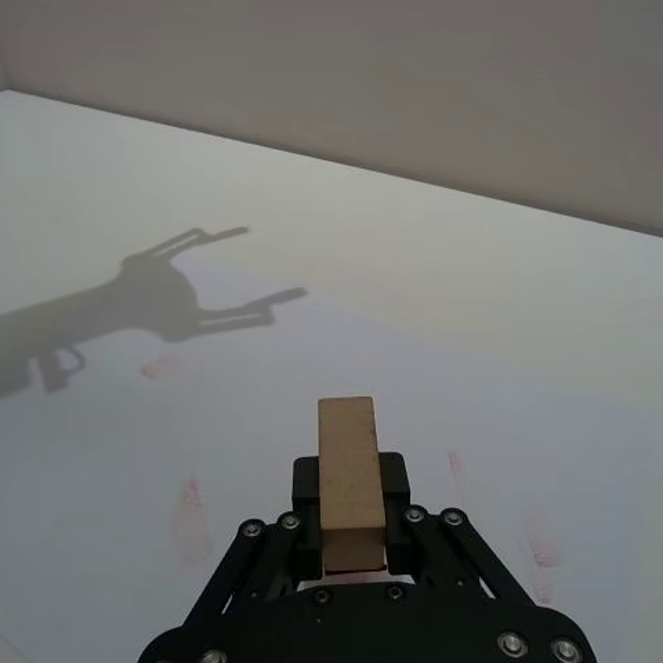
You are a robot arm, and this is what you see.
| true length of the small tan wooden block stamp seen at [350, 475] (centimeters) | 5.1 |
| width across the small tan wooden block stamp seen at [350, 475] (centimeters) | 1.9 |
